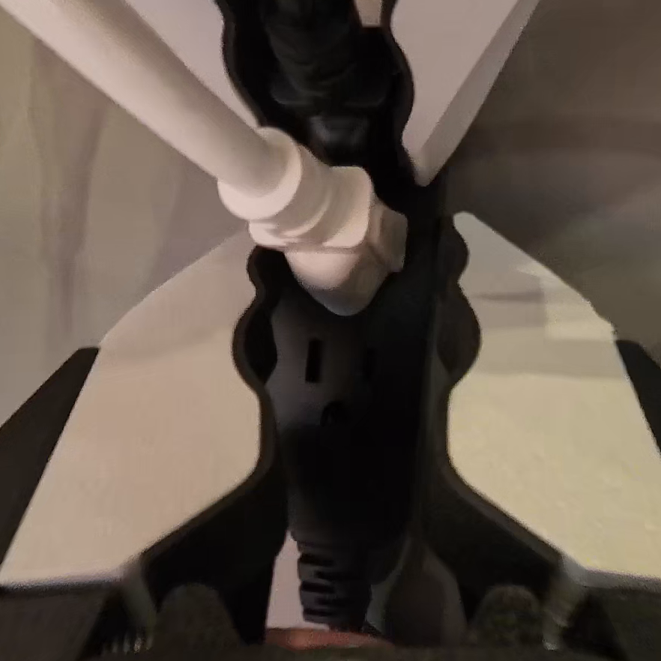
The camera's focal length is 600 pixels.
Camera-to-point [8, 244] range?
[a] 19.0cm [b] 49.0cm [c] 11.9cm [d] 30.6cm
[a] 19.0cm

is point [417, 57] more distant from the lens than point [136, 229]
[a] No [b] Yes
[a] No

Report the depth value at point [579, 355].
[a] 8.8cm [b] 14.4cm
[a] 8.8cm

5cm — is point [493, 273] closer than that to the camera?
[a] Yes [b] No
[b] No

